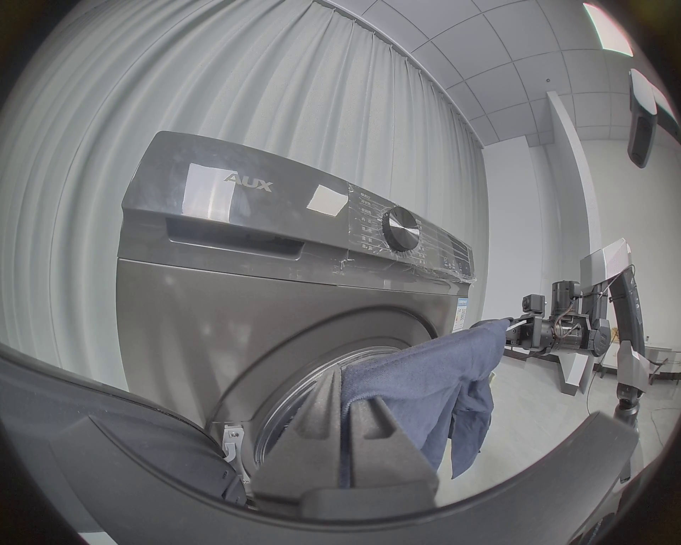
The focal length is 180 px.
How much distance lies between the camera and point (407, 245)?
0.225 meters

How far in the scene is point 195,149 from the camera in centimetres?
11.8

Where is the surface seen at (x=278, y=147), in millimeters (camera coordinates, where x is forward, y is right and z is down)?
(637, -251, -500)

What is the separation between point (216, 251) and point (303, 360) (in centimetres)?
14.7

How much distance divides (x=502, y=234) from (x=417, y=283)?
267.9 centimetres

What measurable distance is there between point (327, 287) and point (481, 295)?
8.276 ft

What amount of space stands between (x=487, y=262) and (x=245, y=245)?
279.2 centimetres

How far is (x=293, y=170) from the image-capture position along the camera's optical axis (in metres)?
0.169

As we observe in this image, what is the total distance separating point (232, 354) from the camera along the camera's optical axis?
148 mm

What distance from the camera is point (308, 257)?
0.176 metres

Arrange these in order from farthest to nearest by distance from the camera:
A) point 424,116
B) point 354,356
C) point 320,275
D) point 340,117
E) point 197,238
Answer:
point 424,116 → point 340,117 → point 354,356 → point 320,275 → point 197,238

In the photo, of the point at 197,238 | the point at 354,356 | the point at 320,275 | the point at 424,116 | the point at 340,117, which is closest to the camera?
the point at 197,238

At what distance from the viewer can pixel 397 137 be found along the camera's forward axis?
3.278 feet

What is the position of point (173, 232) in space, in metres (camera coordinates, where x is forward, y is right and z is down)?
(0.117, -0.137, -0.032)

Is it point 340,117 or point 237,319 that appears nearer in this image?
point 237,319

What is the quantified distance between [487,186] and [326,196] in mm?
3118

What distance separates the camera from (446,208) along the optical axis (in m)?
1.331

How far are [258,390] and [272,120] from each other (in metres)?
0.904

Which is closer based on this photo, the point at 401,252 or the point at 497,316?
the point at 401,252

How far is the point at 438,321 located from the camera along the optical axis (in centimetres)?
31.9

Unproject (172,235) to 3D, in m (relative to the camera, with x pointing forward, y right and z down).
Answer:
(0.117, -0.138, -0.029)

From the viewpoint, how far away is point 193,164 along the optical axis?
0.117 meters

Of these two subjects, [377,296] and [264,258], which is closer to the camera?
[264,258]
